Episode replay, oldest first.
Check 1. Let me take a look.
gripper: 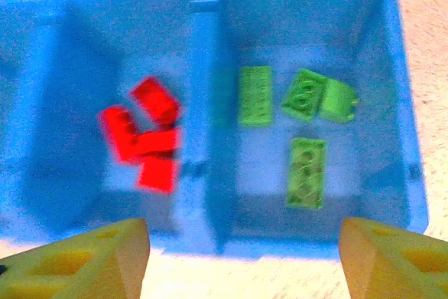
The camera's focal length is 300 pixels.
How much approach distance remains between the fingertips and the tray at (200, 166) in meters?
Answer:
0.109 m
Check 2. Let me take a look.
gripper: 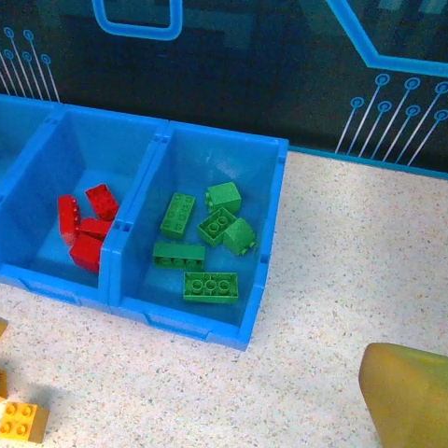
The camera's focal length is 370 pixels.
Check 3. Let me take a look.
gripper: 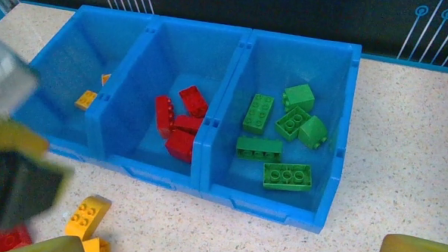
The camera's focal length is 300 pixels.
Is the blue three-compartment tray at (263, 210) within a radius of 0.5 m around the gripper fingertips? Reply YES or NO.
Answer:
YES
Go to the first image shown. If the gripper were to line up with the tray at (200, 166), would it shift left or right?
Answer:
Left
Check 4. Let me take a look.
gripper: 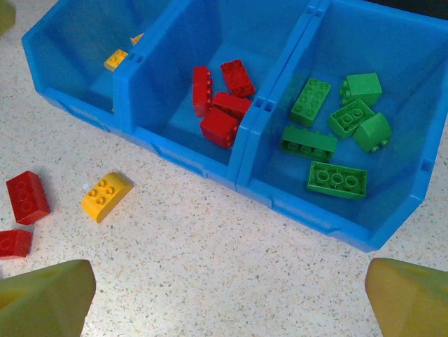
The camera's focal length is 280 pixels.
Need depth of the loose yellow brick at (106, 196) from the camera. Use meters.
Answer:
0.339 m
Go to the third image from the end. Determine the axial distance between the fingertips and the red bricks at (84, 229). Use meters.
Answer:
0.354 m
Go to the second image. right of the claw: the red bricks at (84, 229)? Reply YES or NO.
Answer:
NO
